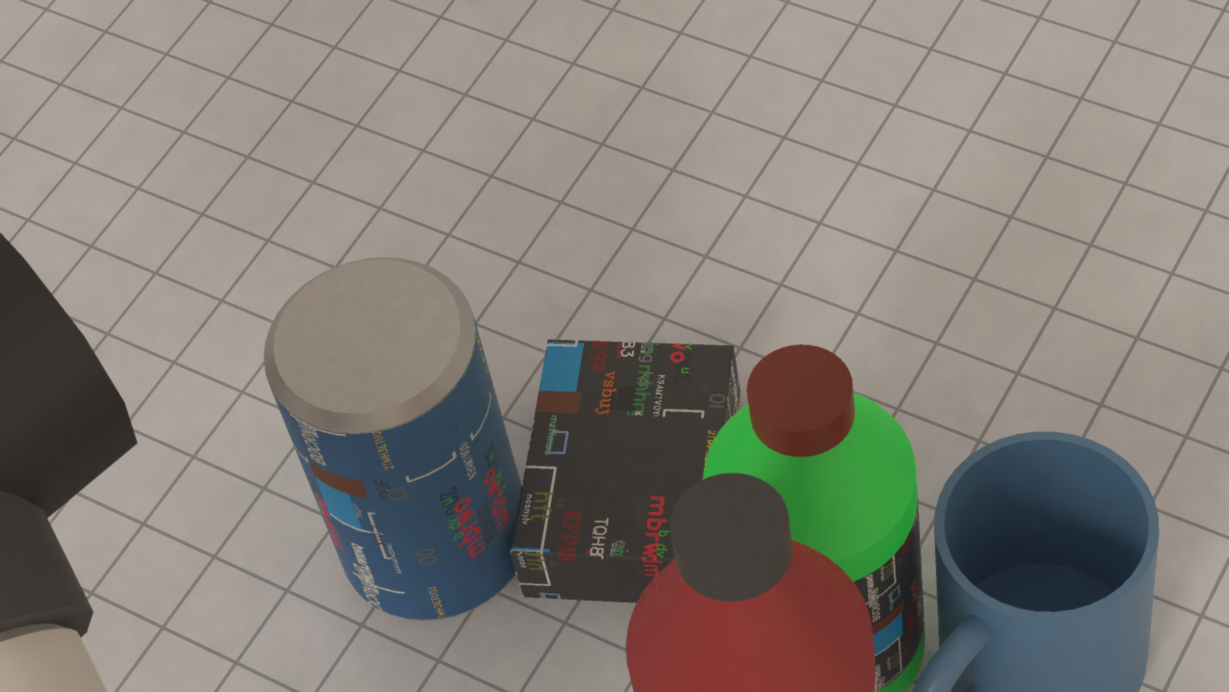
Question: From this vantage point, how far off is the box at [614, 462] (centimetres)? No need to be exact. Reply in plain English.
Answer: The box at [614, 462] sits about 86 centimetres away.

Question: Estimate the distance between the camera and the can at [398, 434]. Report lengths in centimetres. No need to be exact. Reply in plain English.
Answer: Around 78 centimetres.

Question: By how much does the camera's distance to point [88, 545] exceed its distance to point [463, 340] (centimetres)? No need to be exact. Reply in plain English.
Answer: That's about 12 centimetres.

